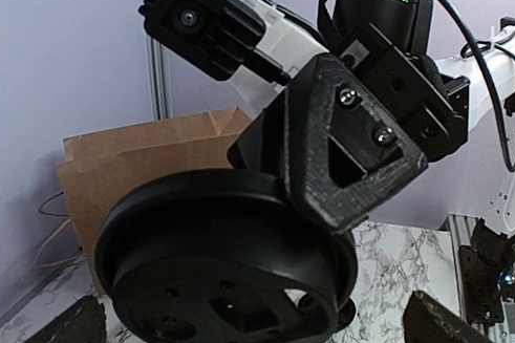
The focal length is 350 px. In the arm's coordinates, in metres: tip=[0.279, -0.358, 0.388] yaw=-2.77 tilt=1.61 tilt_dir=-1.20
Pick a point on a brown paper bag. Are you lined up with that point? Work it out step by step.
Brown paper bag: at (109, 163)
Spot straight below the gripper: (252, 317)
Error right in the image ~ -0.198 m
Error up in the image ~ 0.350 m
Image right, in the arm's axes = (cos(yaw), sin(yaw)) = (cos(-2.77), sin(-2.77)) = (-0.932, -0.363)
Image up, in the arm's axes = (-sin(yaw), cos(yaw)) = (0.363, -0.932)
Move = error right * image right + error up * image up = -0.198 * (-0.932, -0.363) + 0.350 * (0.363, -0.932) = (0.312, -0.254) m
New position = tip + move = (0.279, -0.358) + (0.312, -0.254) = (0.591, -0.612) m
Distance to move = sqrt(0.312**2 + (-0.254)**2) = 0.402 m
Lined up (within 0.02 m)? 0.402 >= 0.02, so no
